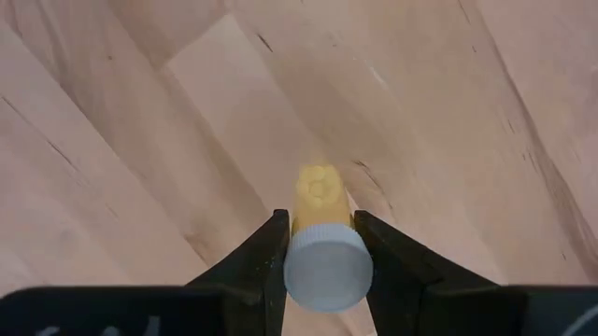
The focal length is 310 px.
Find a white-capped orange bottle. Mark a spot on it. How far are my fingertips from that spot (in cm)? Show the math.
Where the fingertips would meet: at (326, 220), depth ≈ 10.9 cm
White-capped orange bottle: at (329, 266), depth ≈ 8.1 cm
Forward = object depth − fingertip depth = 8.1 − 10.9 = -2.8 cm
Right of the fingertips ≈ -0.2 cm
Down from the fingertips ≈ 0.8 cm
Total distance = √(forward² + right² + down²) = √((-2.8)² + (-0.2)² + 0.8²) = 2.9 cm
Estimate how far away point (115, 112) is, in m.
0.154
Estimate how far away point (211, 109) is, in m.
0.151
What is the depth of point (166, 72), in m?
0.147
